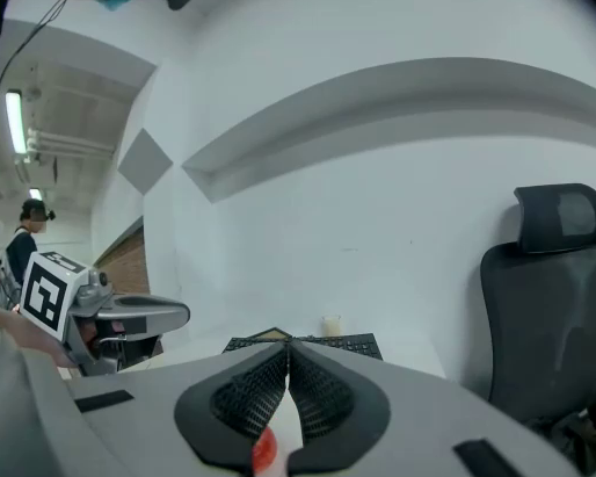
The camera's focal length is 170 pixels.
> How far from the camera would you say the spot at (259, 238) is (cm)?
About 66.7 centimetres.
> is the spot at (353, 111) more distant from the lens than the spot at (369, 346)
yes
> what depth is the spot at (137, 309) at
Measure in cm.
Looks like 13.5 centimetres.
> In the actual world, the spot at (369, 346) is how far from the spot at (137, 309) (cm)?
That's roughly 49.6 centimetres.
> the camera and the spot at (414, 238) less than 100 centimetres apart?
yes
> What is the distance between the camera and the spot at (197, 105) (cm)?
Estimated at 62.3 centimetres.
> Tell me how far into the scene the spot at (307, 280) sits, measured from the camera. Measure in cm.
Roughly 58.0 centimetres.
